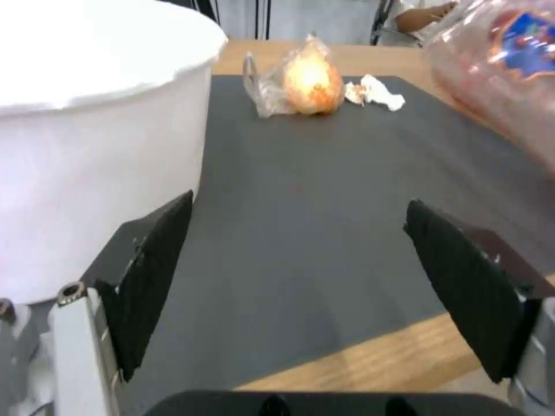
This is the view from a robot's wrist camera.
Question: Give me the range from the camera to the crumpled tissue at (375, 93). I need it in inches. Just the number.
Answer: 16.7

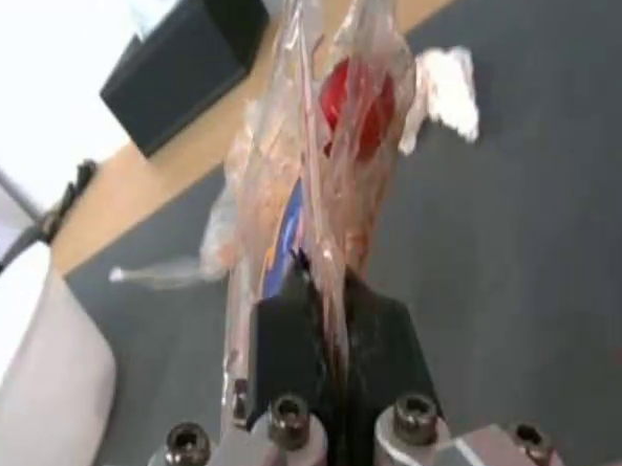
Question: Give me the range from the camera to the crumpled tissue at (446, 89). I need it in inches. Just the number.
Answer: 12.6

